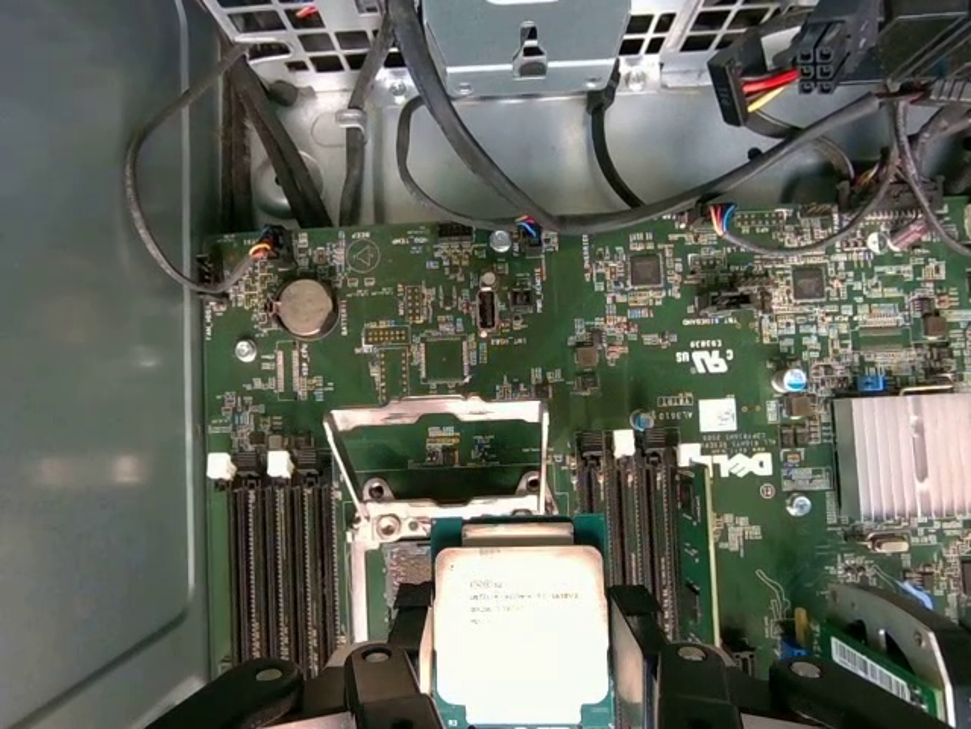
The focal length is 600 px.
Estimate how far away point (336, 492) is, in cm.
21.3
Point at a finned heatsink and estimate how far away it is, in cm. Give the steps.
Location: (903, 457)
Edges: (902, 397), (907, 518)
Size in pixels = sqrt((907 - 902)^2 + (518 - 397)^2) = 121 px
Actual size ≈ 4.1 cm
Depth = focal length * actual size / size in pixels = 600 * 4.1 / 121 = 20.3 cm
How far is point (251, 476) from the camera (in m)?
0.203
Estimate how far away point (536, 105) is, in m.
0.234
